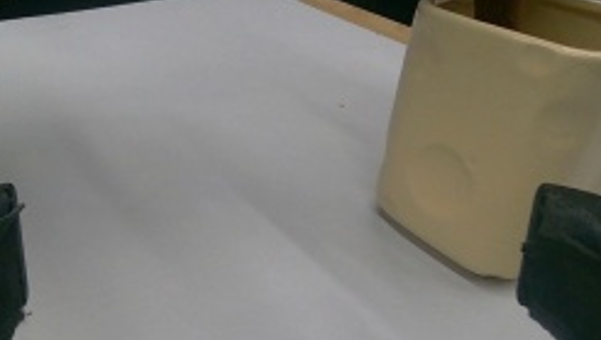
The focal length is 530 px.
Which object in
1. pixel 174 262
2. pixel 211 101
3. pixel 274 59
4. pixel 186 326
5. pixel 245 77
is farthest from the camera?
pixel 274 59

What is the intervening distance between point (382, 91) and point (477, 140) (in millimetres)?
206

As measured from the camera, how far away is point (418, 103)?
235mm

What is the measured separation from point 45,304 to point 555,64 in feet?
0.691

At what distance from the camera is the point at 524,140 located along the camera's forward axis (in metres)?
0.206

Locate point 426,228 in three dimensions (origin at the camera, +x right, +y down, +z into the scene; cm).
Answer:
(5.6, 2.7, 25.3)

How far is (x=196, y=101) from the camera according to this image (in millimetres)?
371

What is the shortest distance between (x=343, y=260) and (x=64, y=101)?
226 millimetres

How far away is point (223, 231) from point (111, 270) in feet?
0.189

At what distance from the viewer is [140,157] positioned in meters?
0.304

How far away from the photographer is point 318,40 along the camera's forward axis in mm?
501

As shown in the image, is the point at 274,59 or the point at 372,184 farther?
the point at 274,59

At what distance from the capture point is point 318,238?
0.262 meters

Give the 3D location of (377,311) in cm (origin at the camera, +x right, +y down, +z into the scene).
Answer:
(3.1, 5.9, 22.7)

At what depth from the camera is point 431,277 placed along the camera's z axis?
0.248 m

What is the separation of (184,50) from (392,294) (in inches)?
11.79

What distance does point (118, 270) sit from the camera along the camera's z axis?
0.746 feet

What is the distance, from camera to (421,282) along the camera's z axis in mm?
245

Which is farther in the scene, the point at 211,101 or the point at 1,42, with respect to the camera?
the point at 1,42

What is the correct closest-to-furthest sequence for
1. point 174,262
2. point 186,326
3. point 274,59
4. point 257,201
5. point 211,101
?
1. point 186,326
2. point 174,262
3. point 257,201
4. point 211,101
5. point 274,59

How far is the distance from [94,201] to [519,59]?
20.3 cm

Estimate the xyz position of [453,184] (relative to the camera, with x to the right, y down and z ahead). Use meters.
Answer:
(0.063, 0.006, 0.234)

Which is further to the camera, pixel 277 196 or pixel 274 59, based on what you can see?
pixel 274 59
